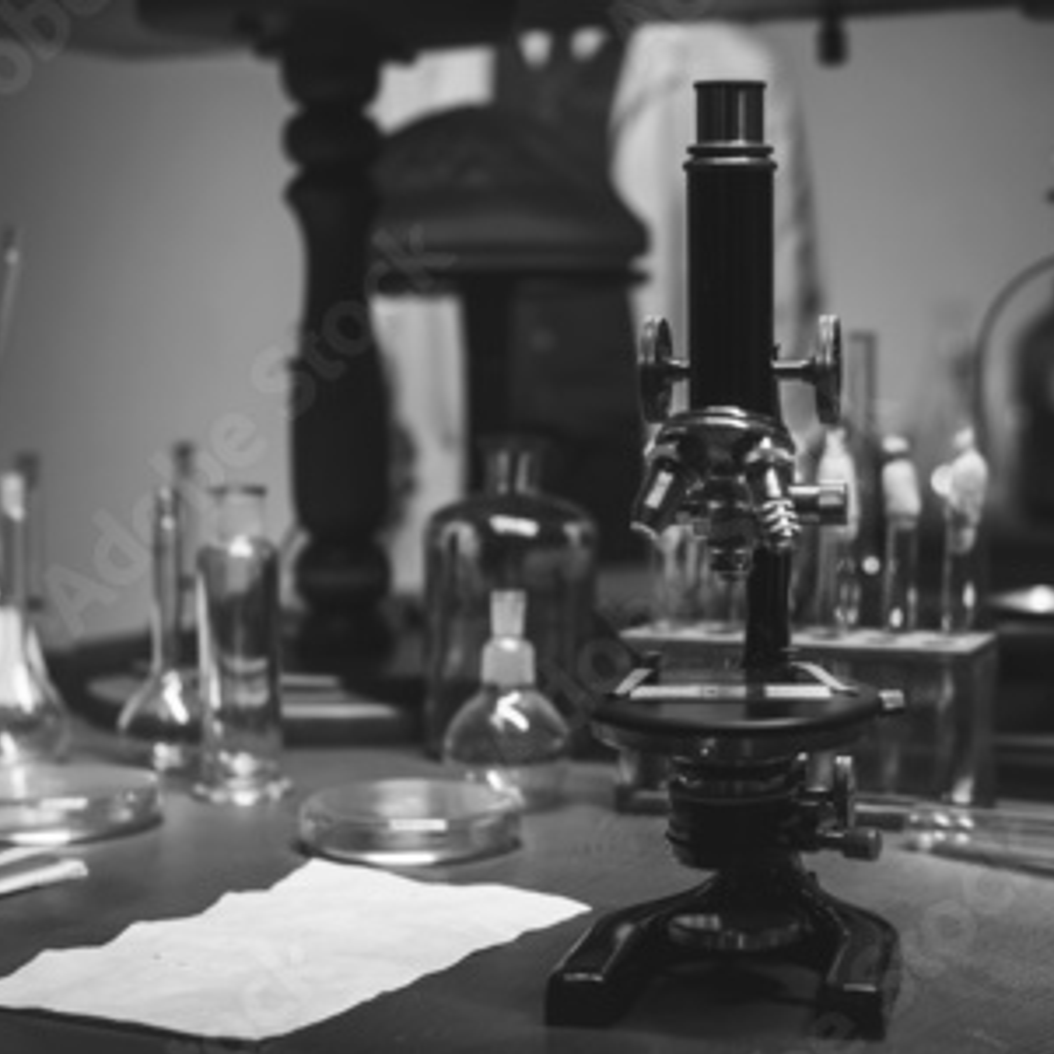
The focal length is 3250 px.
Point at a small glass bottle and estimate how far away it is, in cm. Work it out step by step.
Pixel: (239, 656)
Edge pixels: (239, 488), (243, 803)
Size in pixels = sqrt((243 - 239)^2 + (803 - 488)^2) = 315 px
Actual size: about 14.0 cm
Depth = focal length * actual size / size in pixels = 3250 * 14.0 / 315 = 144.4 cm
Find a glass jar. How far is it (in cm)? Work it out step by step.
Pixel: (505, 562)
Edge pixels: (439, 754), (530, 439)
Size in pixels = sqrt((530 - 439)^2 + (754 - 439)^2) = 328 px
Actual size: about 15.3 cm
Depth = focal length * actual size / size in pixels = 3250 * 15.3 / 328 = 151.6 cm
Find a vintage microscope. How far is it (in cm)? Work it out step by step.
Pixel: (765, 691)
Edge pixels: (730, 82), (744, 950)
Size in pixels = sqrt((744 - 730)^2 + (950 - 82)^2) = 868 px
Actual size: about 30.5 cm
Depth = focal length * actual size / size in pixels = 3250 * 30.5 / 868 = 114.2 cm
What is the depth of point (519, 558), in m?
1.512
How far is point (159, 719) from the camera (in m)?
1.497
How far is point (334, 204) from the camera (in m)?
1.667
